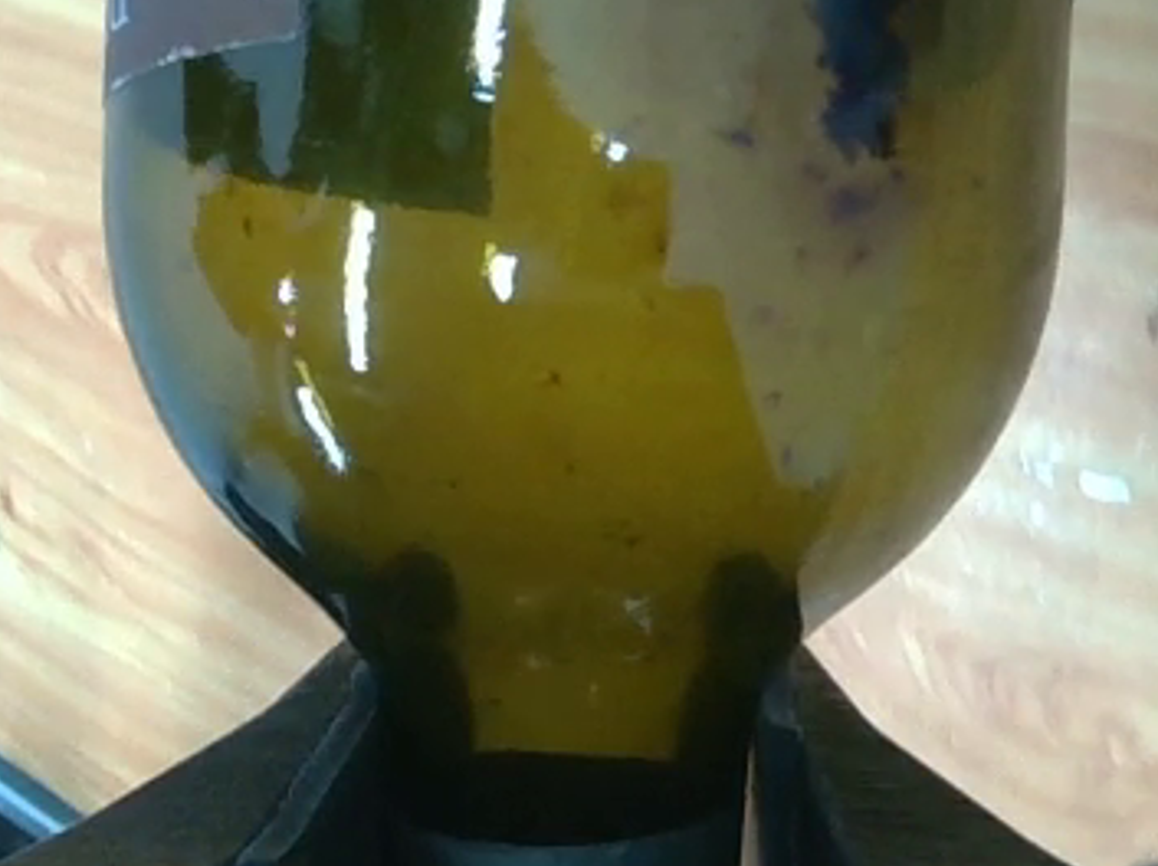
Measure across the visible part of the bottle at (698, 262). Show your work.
Real span ≈ 6.7 cm
Edges: (113, 262), (1054, 262)
Span in pixels = 1054 - 113 = 941 px
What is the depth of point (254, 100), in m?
0.088
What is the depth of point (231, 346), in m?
0.094
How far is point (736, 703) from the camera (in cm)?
10.5
